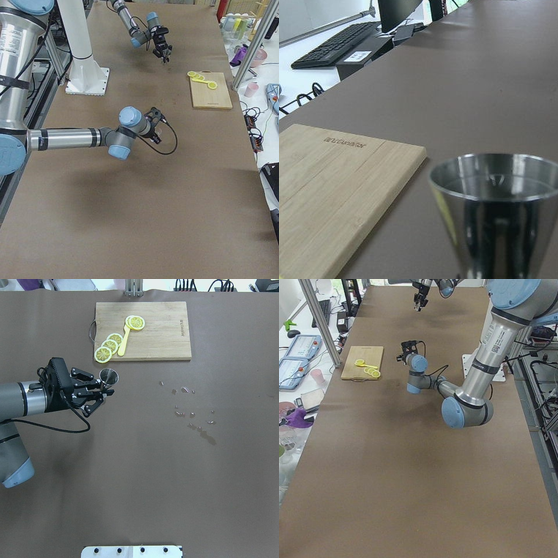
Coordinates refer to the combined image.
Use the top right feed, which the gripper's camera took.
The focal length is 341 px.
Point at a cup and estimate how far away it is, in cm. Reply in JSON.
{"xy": [499, 215], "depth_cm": 9.5}
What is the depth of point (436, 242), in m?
0.352
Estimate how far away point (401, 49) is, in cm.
89.4
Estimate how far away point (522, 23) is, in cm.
103.1
